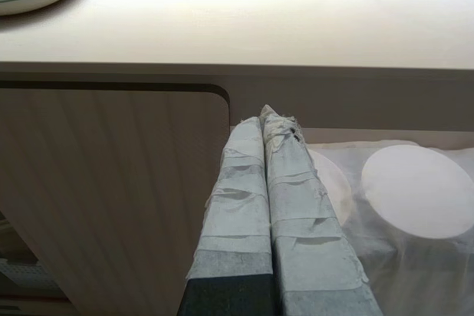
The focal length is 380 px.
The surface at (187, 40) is 0 cm above the work surface.
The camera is 23 cm above the work surface.
